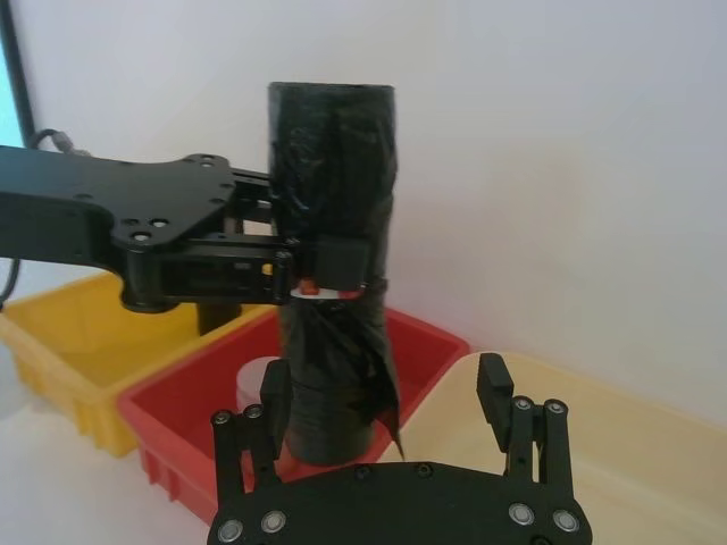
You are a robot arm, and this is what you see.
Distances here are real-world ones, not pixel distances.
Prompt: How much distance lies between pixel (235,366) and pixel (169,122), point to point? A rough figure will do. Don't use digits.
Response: three hundred forty-seven millimetres

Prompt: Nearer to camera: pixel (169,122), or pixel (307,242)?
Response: pixel (307,242)

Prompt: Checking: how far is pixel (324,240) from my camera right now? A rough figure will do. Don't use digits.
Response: one hundred fifty-seven millimetres

